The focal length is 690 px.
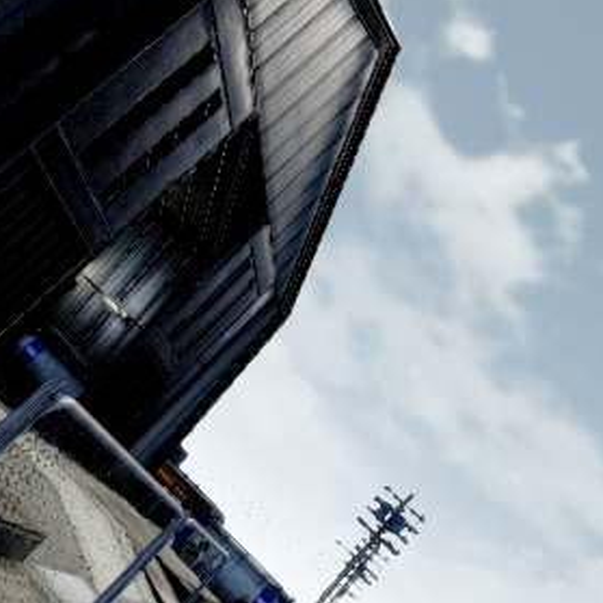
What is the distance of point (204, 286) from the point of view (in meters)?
23.3

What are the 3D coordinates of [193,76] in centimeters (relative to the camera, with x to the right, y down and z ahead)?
(-264, -531, 1602)

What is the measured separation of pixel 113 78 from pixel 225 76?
12.2 ft

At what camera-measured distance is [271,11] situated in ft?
56.1

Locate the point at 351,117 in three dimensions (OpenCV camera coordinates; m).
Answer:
(1.53, -6.47, 24.73)

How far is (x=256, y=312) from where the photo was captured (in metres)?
29.3

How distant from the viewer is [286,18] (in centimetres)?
1779

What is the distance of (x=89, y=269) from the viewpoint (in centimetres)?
3417

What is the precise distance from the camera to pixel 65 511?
1425cm

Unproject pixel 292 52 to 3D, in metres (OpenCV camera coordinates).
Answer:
(-0.38, -6.83, 19.05)

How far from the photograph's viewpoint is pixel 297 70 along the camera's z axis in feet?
65.0

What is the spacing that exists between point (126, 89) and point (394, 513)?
24.3 metres

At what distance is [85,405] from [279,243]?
9.67 meters

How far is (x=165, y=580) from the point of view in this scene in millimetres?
21675

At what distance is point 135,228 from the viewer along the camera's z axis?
34394mm
